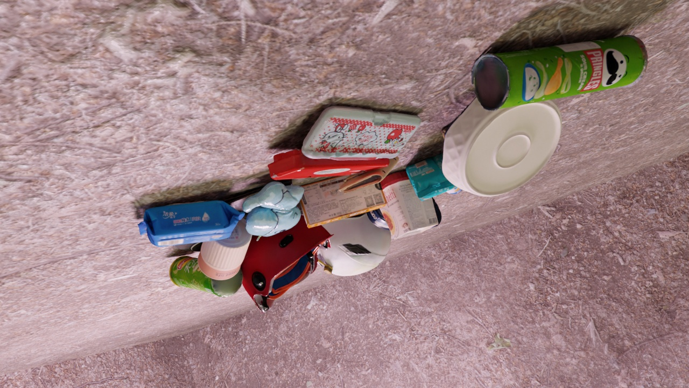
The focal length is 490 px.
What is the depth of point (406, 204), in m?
0.99
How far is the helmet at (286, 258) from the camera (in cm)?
104.1
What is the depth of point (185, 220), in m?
0.76
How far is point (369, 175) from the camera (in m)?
0.83
